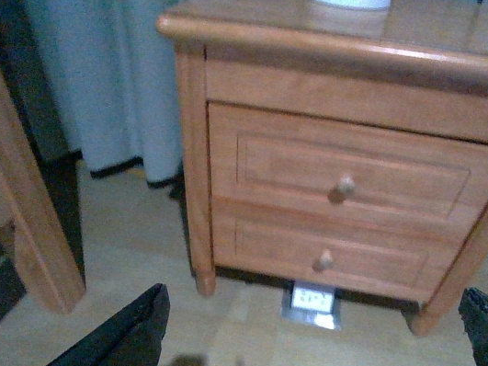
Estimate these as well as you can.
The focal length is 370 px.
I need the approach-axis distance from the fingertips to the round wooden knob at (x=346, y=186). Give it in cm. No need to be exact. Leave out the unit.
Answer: 35
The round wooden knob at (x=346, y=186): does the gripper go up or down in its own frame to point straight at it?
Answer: down
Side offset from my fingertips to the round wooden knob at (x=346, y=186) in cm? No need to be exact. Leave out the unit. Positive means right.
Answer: +8
